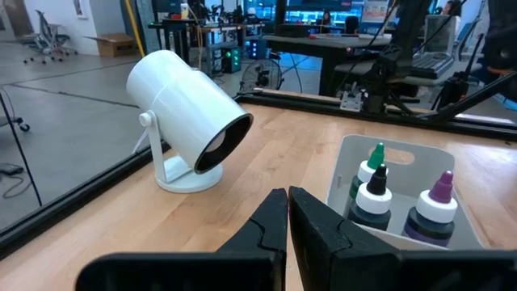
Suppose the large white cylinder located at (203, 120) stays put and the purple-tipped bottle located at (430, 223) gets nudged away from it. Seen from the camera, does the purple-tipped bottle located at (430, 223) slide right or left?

right

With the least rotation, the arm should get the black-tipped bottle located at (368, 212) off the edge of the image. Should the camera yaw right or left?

left

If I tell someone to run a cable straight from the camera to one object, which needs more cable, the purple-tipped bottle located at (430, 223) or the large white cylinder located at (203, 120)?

the large white cylinder

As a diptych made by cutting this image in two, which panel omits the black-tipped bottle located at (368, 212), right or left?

left

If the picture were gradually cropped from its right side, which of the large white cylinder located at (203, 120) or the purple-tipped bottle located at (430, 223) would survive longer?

the large white cylinder

